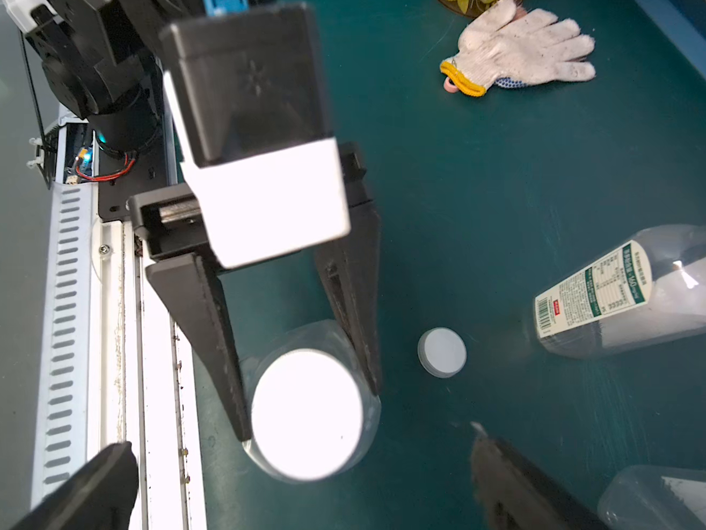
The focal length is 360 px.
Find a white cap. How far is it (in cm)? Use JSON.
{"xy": [307, 405], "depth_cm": 12.1}
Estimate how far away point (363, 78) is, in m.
0.473
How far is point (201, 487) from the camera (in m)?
0.288
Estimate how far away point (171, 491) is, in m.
0.286
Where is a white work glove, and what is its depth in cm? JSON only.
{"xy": [526, 49], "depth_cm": 47.3}
